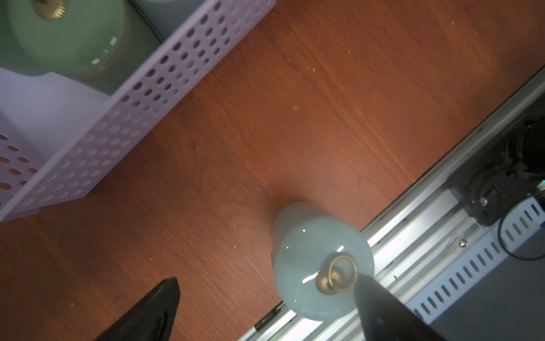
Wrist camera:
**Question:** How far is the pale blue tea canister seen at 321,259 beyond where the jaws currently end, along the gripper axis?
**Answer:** Something like 0.037 meters.

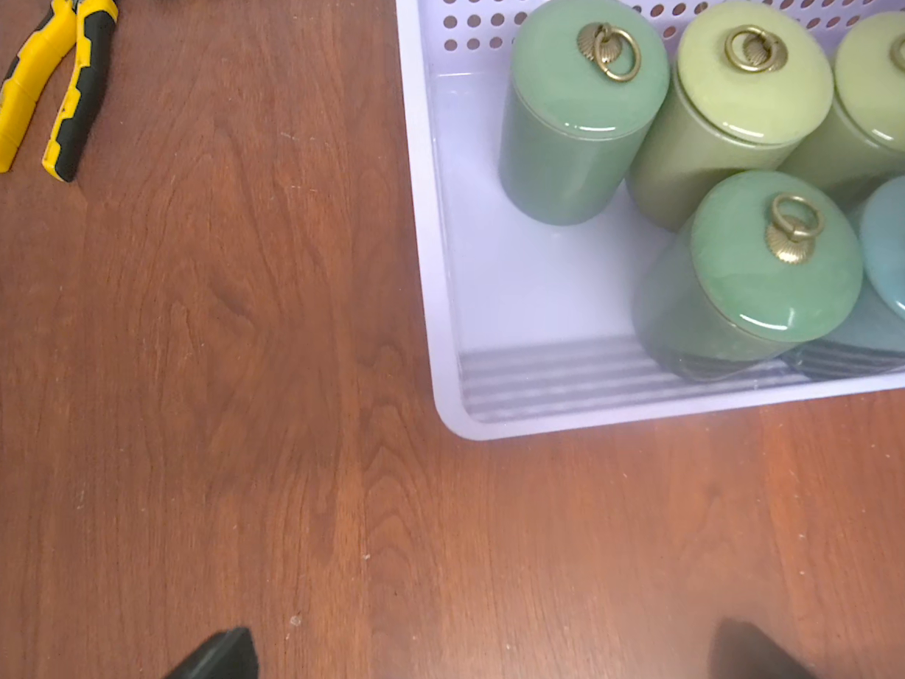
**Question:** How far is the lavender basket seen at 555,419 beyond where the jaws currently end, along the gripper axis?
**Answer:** Something like 0.111 meters.

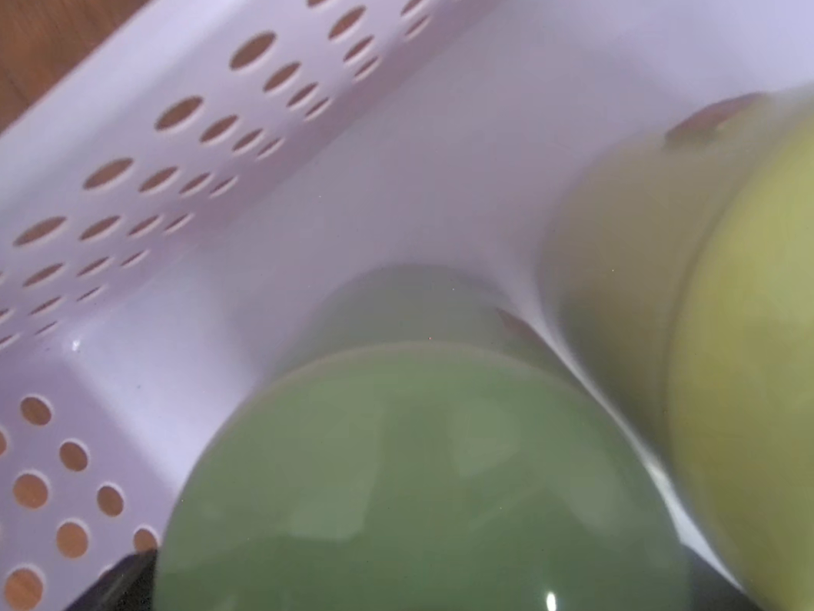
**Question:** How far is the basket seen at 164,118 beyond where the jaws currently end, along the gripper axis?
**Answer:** Something like 0.022 meters.

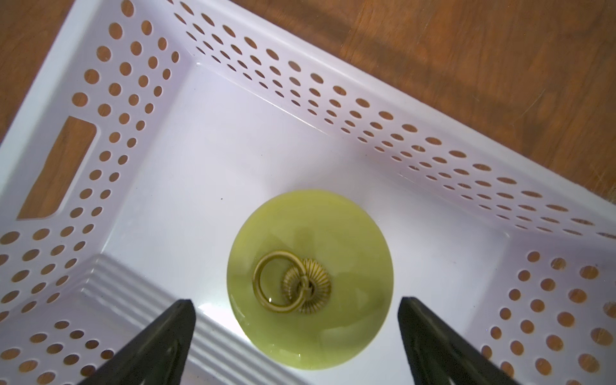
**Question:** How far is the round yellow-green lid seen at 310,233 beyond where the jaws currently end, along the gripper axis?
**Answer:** Something like 0.017 meters.

